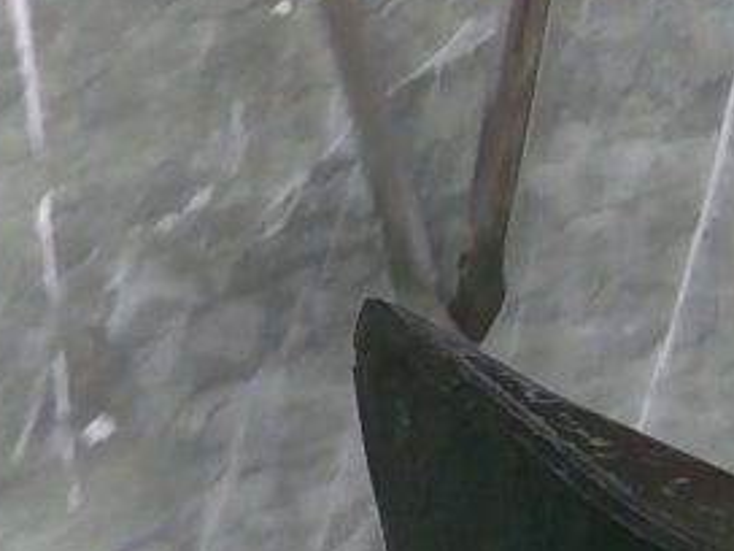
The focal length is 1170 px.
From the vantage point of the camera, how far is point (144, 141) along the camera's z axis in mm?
303

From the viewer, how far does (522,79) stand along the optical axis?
33.0 centimetres

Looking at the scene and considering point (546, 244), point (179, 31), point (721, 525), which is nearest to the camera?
point (721, 525)

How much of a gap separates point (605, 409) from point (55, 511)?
149 millimetres

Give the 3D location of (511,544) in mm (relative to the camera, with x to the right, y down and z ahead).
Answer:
(11, 22, 104)

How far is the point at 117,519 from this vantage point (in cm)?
30.4

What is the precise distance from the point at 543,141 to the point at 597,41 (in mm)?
31

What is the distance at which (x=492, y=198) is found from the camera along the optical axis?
1.078 feet

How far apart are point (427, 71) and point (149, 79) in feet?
0.245

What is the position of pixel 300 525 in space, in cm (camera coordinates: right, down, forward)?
(-1.9, 6.5, 31.7)

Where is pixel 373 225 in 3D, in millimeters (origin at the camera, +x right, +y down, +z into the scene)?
(0, -13, 320)

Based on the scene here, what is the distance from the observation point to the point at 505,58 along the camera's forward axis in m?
0.328

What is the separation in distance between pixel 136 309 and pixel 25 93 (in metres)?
0.064

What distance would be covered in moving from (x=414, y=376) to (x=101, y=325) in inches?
7.34

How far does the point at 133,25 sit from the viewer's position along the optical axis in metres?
0.301

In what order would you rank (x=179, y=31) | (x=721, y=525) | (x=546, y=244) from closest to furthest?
(x=721, y=525) < (x=179, y=31) < (x=546, y=244)

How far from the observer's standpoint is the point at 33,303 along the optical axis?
29.6 centimetres

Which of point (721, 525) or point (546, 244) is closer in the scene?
point (721, 525)

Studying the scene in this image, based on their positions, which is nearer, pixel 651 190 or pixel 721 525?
pixel 721 525

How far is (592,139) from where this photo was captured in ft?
1.101

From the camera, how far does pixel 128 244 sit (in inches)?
11.90

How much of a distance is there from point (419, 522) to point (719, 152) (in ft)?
0.791
